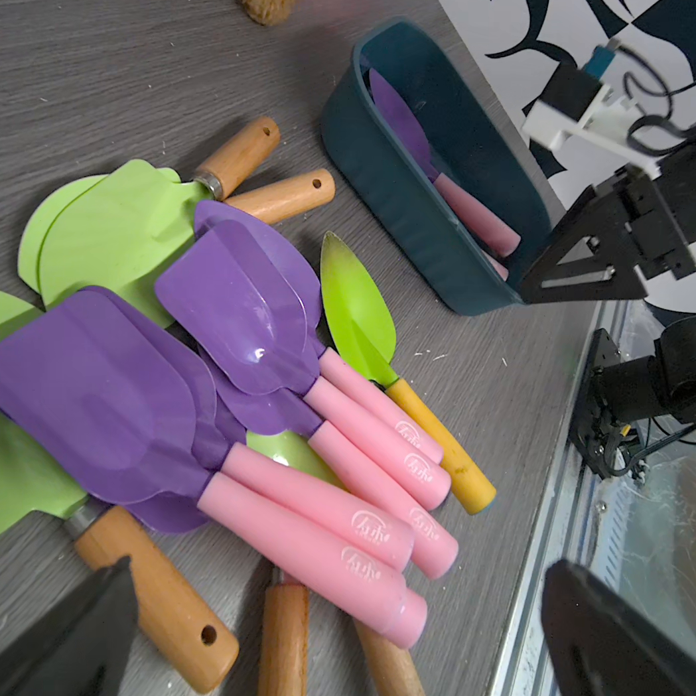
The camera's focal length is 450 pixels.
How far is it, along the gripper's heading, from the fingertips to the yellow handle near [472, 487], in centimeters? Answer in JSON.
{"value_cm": 16.2}
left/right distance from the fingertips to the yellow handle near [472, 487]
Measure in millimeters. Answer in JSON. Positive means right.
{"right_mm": 95}
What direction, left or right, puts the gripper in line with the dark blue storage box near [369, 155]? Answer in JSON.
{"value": "right"}
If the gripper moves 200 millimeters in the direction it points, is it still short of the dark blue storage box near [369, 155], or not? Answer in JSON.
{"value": true}
